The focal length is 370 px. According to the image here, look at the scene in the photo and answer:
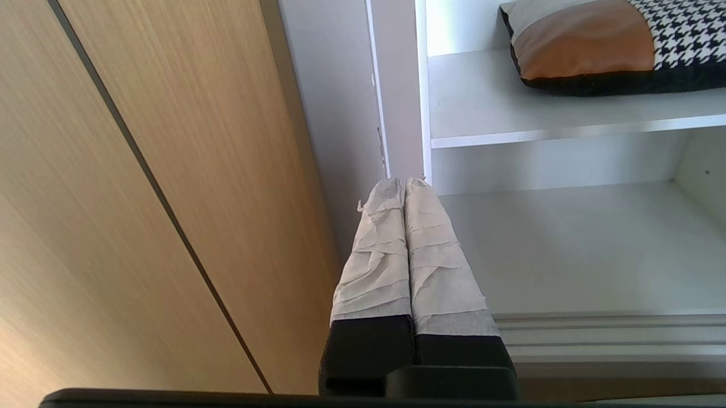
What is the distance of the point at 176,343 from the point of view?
0.56 m

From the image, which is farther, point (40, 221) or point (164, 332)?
point (164, 332)

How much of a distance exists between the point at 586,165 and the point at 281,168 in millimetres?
1085

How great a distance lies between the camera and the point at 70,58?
12.64 inches

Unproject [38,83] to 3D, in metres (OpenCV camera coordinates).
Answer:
(-0.291, -0.114, 0.333)

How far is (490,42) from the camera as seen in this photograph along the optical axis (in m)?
0.94

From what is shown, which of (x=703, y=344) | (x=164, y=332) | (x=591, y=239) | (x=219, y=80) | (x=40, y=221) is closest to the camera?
(x=219, y=80)

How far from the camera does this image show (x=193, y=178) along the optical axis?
38.7 cm

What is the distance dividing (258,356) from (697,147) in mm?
1236

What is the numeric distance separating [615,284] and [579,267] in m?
0.08

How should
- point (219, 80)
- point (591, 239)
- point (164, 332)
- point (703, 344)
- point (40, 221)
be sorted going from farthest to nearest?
point (591, 239), point (703, 344), point (164, 332), point (40, 221), point (219, 80)

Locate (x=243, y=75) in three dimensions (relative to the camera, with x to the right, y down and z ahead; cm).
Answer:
(-10.4, -11.8, 32.4)

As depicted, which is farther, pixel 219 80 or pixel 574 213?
pixel 574 213

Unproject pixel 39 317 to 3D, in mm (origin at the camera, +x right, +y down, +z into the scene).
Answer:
(-472, 157, 542)

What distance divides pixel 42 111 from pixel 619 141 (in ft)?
4.13

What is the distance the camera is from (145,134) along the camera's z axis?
361 millimetres

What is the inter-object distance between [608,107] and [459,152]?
0.55 meters

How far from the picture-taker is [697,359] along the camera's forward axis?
2.487 feet

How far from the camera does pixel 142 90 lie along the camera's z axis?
340mm

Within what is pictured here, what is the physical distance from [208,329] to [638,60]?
0.77m

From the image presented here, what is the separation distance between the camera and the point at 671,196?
1069 mm

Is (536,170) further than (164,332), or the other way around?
(536,170)

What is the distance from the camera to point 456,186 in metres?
1.24
